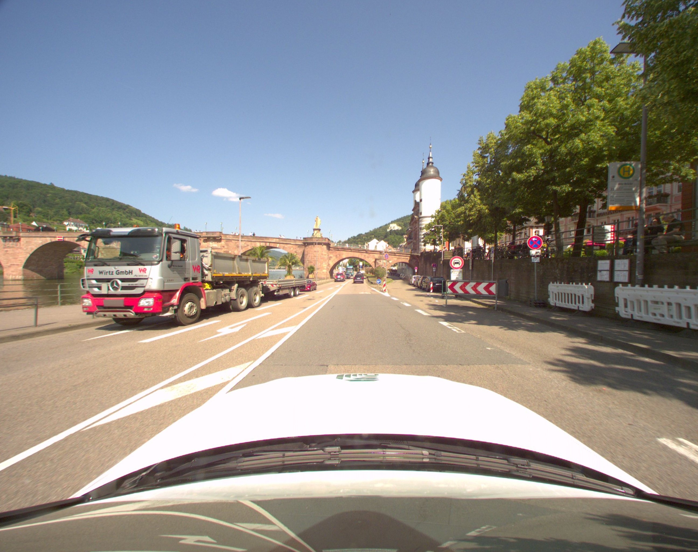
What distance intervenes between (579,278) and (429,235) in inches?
1502

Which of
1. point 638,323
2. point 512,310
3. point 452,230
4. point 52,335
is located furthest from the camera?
point 452,230

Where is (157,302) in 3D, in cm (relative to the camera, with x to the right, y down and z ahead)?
(-556, 77, 741)

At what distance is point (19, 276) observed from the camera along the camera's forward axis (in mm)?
69356

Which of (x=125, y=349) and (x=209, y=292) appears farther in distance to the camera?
(x=209, y=292)

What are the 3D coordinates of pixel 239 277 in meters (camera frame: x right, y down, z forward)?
(-5.12, 0.13, 11.70)

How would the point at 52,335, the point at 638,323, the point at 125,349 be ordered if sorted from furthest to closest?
the point at 52,335 > the point at 638,323 > the point at 125,349

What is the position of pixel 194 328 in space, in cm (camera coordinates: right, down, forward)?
(-490, 163, 801)

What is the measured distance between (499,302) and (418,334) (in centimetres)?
836

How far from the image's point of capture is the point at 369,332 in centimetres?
695

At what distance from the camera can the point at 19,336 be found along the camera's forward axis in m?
6.86

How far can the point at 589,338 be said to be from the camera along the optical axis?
612 cm

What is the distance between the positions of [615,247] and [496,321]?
14.6ft

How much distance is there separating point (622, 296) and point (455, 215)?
1420cm

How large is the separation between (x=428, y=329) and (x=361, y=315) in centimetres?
322

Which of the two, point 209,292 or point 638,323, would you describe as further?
point 209,292

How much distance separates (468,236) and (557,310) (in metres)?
27.1

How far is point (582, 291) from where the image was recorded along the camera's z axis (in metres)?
8.56

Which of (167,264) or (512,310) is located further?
(512,310)

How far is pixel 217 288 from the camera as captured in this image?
1142cm

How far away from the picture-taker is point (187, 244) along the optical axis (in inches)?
347

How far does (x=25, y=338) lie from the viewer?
694cm

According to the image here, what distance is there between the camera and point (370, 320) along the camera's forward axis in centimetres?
878
